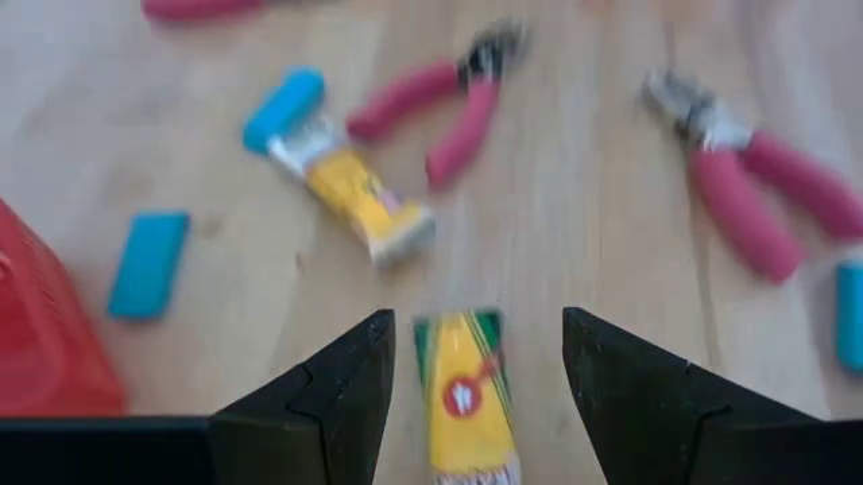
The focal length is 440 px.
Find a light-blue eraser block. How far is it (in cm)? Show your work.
Position in the image: (139, 302)
Edge pixels: (122, 257), (175, 270)
Apparent size = sqrt((175 - 122)**2 + (270 - 257)**2) = 55 px
Actual size ~ 2.3 cm
Distance from the camera = focal length * actual size / apparent size = 440 * 2.3 / 55 = 18.4 cm
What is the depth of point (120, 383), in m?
0.177
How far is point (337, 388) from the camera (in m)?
0.067
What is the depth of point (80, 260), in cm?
20.3
